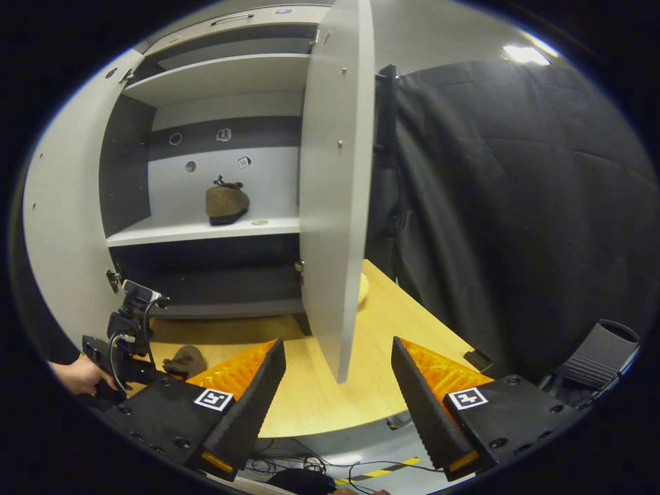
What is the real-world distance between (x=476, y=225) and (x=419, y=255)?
357mm

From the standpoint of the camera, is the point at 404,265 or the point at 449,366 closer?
the point at 449,366

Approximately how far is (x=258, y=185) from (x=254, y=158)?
9.9 cm

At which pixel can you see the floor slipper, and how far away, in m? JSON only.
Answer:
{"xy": [185, 359], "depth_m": 0.327}

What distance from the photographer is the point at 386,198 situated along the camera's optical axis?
1.134 meters

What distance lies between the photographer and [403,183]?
1086mm

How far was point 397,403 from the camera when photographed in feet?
1.055

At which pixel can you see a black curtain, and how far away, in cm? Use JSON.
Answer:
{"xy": [515, 205], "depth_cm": 56.3}

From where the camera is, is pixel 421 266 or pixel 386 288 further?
pixel 421 266

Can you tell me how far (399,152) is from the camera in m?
1.071

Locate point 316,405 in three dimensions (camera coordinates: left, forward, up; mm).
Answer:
(30, 321, -346)

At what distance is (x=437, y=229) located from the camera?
917 millimetres

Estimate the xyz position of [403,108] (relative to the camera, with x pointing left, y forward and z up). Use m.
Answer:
(-0.410, 0.972, 0.910)

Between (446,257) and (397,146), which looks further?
(397,146)

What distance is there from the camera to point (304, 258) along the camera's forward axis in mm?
418

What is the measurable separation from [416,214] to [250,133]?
86.9 cm

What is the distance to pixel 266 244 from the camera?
69.5 cm

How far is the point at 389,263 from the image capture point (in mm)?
1197

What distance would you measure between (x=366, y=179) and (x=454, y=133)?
94.5 cm
